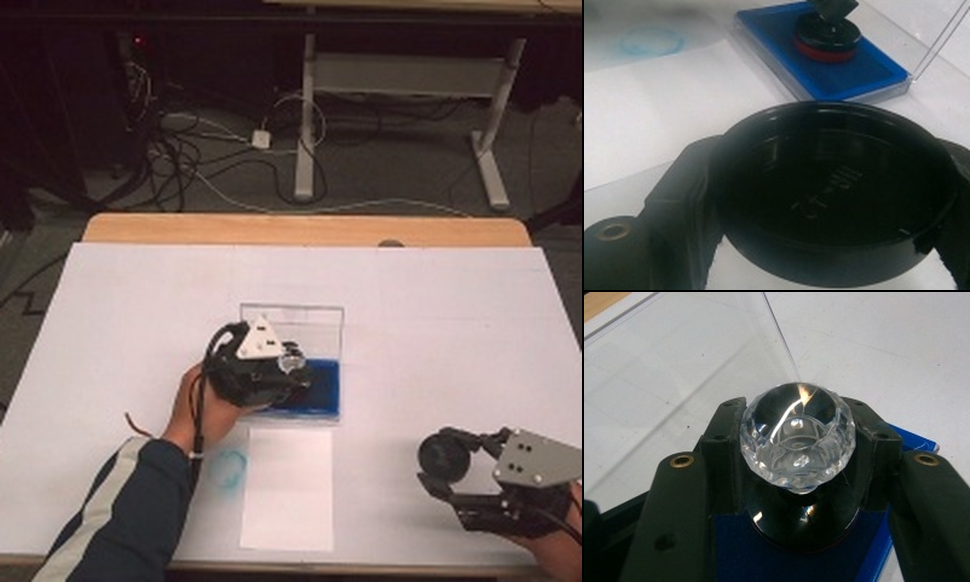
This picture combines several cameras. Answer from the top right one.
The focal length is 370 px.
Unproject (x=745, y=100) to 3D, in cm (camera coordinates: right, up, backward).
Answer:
(-2.2, 3.2, -26.3)

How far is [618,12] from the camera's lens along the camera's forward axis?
331 millimetres

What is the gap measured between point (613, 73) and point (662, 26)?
7.5 centimetres

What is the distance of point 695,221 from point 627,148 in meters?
0.16

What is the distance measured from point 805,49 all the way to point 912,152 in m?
0.19

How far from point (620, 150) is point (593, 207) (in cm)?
4.1

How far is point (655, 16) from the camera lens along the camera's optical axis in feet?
1.09

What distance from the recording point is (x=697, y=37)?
0.31 m

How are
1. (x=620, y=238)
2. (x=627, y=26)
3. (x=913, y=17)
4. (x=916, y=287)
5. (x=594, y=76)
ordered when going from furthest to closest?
(x=913, y=17)
(x=627, y=26)
(x=594, y=76)
(x=916, y=287)
(x=620, y=238)

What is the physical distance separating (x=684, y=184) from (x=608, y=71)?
226mm

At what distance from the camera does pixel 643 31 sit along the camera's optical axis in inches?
12.35

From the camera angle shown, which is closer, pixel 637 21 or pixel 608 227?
pixel 608 227

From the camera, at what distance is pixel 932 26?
374 mm

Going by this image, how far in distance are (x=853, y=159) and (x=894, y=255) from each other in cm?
5.2

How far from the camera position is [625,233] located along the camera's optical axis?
69 mm

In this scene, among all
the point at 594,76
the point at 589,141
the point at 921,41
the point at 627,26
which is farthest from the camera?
the point at 921,41

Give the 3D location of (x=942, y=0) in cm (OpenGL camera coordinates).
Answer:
(19.3, 16.8, -42.2)

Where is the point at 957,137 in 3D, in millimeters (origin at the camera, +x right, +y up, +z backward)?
(129, 5, -256)

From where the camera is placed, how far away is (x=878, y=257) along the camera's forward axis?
72 millimetres

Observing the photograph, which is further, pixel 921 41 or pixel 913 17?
pixel 913 17

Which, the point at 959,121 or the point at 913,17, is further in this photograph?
the point at 913,17

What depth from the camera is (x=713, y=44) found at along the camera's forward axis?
1.013 feet

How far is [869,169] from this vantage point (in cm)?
11.5
